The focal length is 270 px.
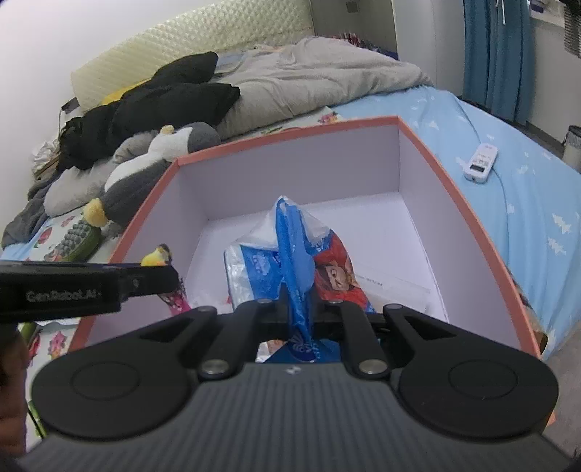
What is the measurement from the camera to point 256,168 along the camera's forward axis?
0.35 metres

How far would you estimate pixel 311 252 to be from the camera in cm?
15.2

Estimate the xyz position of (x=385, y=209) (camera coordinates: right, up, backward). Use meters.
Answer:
(0.122, 0.020, -0.348)

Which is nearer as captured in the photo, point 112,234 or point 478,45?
point 112,234

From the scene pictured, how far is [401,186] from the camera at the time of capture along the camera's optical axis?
1.144 feet

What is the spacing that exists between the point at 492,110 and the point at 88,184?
2.44 m

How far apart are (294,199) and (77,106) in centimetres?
215.6

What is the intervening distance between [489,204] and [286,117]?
51.1 centimetres

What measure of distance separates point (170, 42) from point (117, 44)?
1.364 ft

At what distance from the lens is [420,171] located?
0.26m

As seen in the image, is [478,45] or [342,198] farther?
[478,45]

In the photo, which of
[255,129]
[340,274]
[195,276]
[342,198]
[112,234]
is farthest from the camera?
[255,129]

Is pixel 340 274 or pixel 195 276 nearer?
pixel 340 274

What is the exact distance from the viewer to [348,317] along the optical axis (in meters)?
0.08

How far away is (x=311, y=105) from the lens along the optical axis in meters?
0.65

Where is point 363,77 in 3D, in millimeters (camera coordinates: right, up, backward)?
(193, 416, -665)

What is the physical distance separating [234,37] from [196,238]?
1.72 meters

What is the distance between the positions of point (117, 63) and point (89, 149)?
1.31 meters

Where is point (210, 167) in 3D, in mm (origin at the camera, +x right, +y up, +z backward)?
(-116, 77, -349)

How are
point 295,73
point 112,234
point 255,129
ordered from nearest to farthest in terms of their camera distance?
point 112,234, point 255,129, point 295,73

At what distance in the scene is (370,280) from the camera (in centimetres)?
27.4

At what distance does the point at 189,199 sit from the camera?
14.45 inches

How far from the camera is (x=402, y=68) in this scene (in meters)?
0.73
